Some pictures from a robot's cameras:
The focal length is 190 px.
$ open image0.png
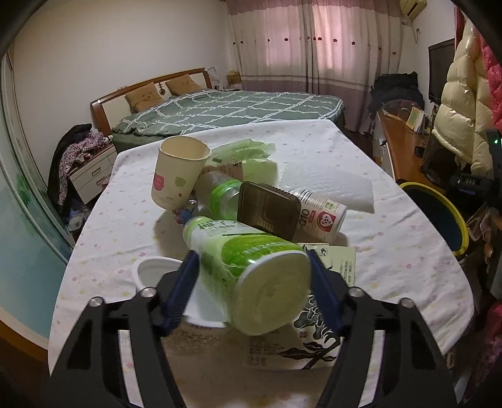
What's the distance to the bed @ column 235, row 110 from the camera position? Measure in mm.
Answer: Maybe 1532 mm.
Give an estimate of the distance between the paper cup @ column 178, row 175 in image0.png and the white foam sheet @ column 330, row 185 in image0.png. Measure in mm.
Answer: Best guess: 216 mm.
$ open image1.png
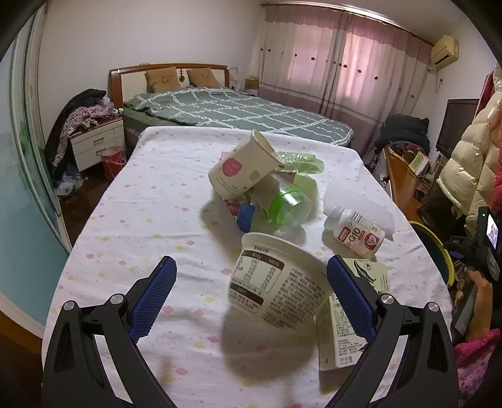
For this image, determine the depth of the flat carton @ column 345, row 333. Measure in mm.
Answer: That's 127 mm.
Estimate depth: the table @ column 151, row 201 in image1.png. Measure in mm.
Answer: Close to 265 mm.
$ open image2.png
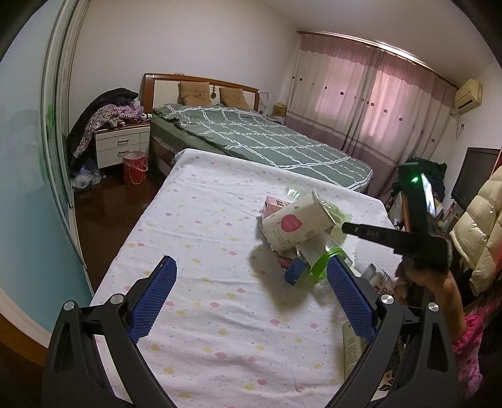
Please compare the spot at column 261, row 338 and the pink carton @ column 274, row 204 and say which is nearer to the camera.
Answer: The spot at column 261, row 338 sits closer.
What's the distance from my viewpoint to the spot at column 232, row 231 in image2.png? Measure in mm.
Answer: I'd say 307 mm.
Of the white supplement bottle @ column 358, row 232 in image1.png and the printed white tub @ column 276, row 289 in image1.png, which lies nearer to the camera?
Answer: Should be the printed white tub.
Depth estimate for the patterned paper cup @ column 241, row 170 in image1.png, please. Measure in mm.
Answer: 222 mm or so.
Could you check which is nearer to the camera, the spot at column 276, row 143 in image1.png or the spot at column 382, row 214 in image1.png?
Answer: It's the spot at column 382, row 214 in image1.png.
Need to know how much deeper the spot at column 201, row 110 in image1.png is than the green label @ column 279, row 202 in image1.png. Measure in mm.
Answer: Approximately 1253 mm.
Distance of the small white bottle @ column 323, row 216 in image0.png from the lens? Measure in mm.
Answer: Roughly 194 mm.
